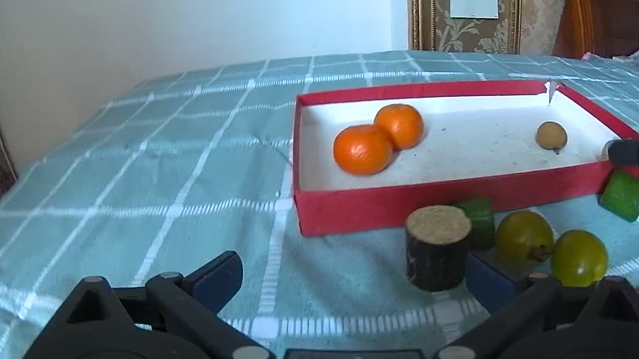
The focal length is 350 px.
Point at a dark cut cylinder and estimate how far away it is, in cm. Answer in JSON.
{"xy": [438, 244], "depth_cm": 16.0}
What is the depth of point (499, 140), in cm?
32.3
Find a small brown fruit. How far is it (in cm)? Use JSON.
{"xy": [551, 135], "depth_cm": 29.3}
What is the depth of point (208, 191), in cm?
26.8
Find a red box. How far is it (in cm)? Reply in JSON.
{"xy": [477, 148], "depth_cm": 30.9}
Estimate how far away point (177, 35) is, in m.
0.756
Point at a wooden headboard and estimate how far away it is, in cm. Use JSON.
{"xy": [613, 14], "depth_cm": 102.1}
